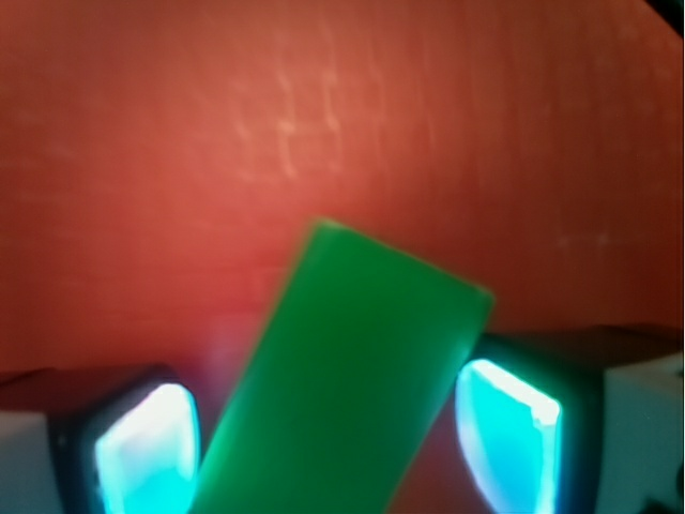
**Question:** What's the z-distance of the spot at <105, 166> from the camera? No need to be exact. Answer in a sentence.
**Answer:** The z-distance from the camera to the spot at <105, 166> is 8 centimeters.

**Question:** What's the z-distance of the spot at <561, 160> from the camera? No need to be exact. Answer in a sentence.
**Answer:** The z-distance from the camera to the spot at <561, 160> is 8 centimeters.

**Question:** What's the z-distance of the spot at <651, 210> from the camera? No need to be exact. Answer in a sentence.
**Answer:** The z-distance from the camera to the spot at <651, 210> is 8 centimeters.

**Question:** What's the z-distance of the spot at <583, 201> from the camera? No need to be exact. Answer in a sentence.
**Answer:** The z-distance from the camera to the spot at <583, 201> is 8 centimeters.

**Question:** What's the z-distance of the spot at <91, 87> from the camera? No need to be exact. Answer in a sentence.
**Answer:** The z-distance from the camera to the spot at <91, 87> is 8 centimeters.

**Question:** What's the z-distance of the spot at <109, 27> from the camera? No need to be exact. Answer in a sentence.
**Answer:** The z-distance from the camera to the spot at <109, 27> is 8 centimeters.

